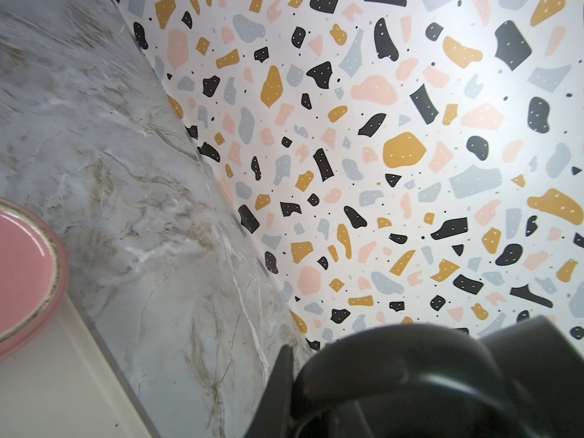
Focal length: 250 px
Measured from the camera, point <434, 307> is 0.44 meters away.
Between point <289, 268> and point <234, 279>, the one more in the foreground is point <234, 279>.
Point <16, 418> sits 0.19 meters from the camera.
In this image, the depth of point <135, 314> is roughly 0.28 meters.
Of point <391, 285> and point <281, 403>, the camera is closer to point <281, 403>.
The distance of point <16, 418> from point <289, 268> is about 0.39 meters.
